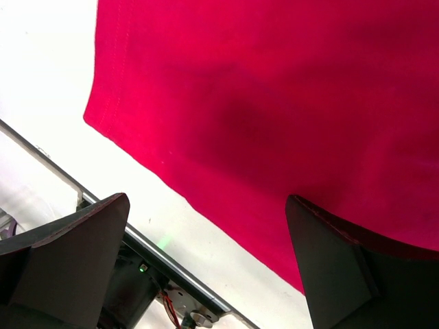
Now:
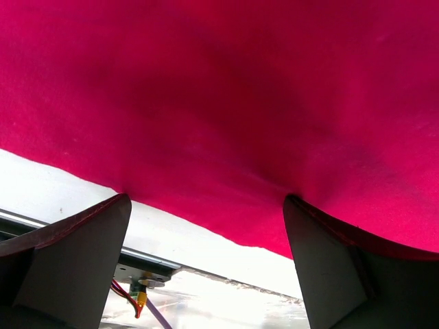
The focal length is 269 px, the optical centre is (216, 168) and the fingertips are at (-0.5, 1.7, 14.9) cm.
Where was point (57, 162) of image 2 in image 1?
[156, 168]
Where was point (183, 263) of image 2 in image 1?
[234, 307]
